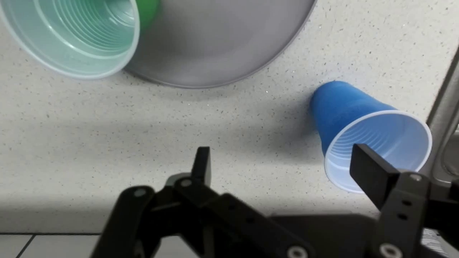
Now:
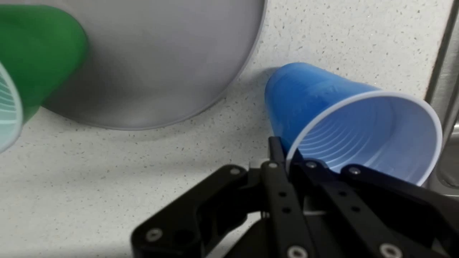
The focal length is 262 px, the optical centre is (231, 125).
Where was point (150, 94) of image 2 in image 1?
[204, 56]
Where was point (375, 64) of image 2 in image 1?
[403, 52]
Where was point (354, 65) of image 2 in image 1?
[385, 51]
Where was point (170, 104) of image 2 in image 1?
[220, 68]
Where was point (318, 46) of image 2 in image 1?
[356, 29]
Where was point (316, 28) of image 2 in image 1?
[358, 13]
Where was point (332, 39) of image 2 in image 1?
[370, 24]
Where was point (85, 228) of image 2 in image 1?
[119, 179]
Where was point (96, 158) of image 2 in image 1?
[143, 112]
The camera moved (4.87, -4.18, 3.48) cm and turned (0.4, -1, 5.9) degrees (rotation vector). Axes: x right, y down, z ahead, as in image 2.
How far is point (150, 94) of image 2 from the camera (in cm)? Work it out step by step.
Match in image 1: (204, 56)
Lens distortion: small
Without the rotation = (204, 56) rotated by (-0.4, 1, -5.9) degrees = (202, 61)
Parallax in x = 202 - 150 = 52 px
Pixels from centre = 202 - 231 = -29 px
Depth = (focal length · move right - pixels from centre · move ahead) / parallax = (262 · 4.87 - (-29) · 3.48) / 52 = (1275.94 - (-100.92)) / 52 = 1376.86 / 52 = 26.5 cm
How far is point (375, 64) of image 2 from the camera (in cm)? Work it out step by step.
Match in image 1: (403, 52)
Lens distortion: small
Without the rotation = (403, 52) rotated by (-0.4, 1, -5.9) degrees = (401, 35)
Parallax in y = 35 - 64 = -29 px
Pixels from centre = 35 - 125 = -90 px
Depth = (focal length · move down - pixels from centre · move ahead) / parallax = (262 · (-4.18) - (-90) · 3.48) / (-29) = (-1095.16 - (-313.2)) / (-29) = -781.96 / (-29) = 27.0 cm
